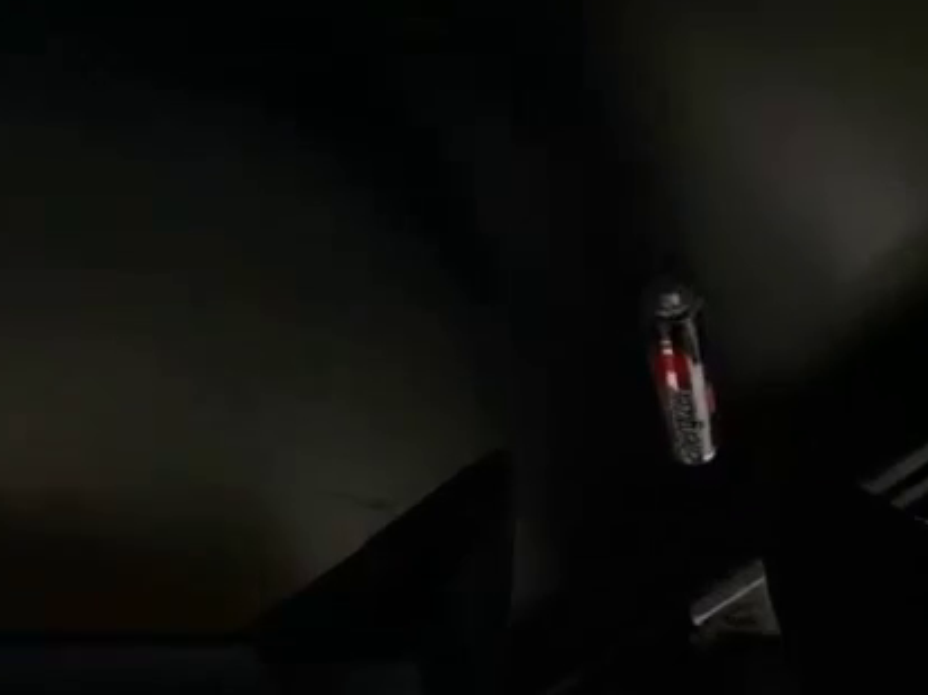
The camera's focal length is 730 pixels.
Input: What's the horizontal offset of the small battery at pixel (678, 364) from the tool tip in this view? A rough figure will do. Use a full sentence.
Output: To line the gripper up with the small battery at pixel (678, 364), it needs to move 1 cm to the right.
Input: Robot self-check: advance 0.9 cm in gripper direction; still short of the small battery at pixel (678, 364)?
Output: yes
